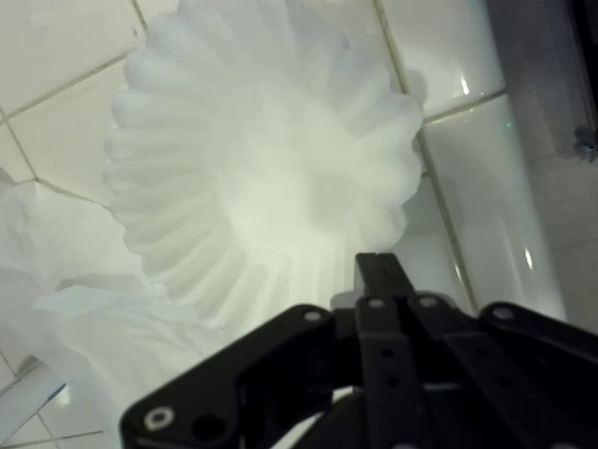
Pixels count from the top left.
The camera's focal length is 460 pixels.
Q: Does pixel (x=433, y=307) or pixel (x=516, y=24) sit farther from the camera?
A: Pixel (x=516, y=24), it's more distant.
Q: Does pixel (x=512, y=78) or pixel (x=199, y=96) sit farther from the camera?
A: Pixel (x=512, y=78), it's more distant.
Q: Does pixel (x=170, y=177) or pixel (x=5, y=22) sit farther from the camera?
A: Pixel (x=5, y=22), it's more distant.
Q: How much distance separates the camera from pixel (x=64, y=205) in cm?
A: Estimated at 27.7 cm.
